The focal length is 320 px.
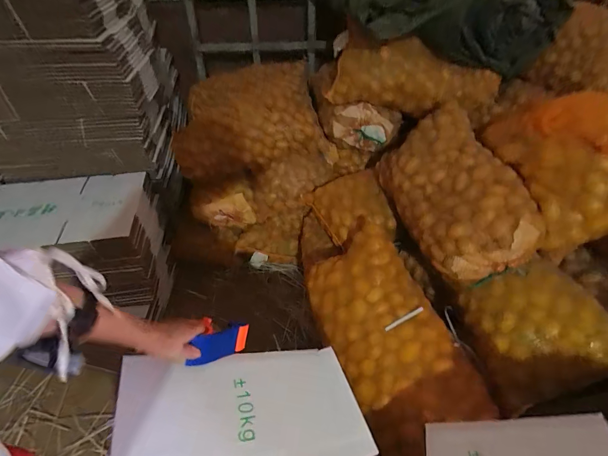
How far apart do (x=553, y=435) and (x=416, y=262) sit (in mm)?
702

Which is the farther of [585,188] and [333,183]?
[333,183]

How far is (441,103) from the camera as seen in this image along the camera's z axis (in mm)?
1133

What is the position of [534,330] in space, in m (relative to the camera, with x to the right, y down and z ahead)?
(0.580, 0.257, 0.805)

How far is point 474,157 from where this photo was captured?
3.083ft

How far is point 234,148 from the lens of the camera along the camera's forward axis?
1457 mm

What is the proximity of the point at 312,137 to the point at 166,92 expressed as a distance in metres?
0.913

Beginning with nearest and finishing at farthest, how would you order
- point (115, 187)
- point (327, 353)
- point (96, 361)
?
point (327, 353) → point (96, 361) → point (115, 187)

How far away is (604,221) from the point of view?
2.619 ft

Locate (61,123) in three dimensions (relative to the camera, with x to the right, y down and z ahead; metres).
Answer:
(-1.028, -0.442, 1.357)

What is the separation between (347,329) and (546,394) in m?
0.517

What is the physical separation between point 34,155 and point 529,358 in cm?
195.1

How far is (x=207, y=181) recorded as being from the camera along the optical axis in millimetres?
1556

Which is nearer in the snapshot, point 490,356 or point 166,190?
point 490,356

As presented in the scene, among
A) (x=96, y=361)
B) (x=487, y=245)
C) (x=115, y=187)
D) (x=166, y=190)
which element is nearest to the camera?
(x=487, y=245)

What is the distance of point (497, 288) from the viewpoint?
33.96 inches

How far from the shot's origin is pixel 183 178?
1.601 m

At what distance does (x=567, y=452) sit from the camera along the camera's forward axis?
0.488 m

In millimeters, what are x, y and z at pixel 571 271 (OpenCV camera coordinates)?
(782, 126, 937)

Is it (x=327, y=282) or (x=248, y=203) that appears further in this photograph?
(x=248, y=203)

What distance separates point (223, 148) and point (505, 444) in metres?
1.412

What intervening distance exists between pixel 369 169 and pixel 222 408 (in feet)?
3.552

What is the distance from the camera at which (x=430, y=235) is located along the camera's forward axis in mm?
921
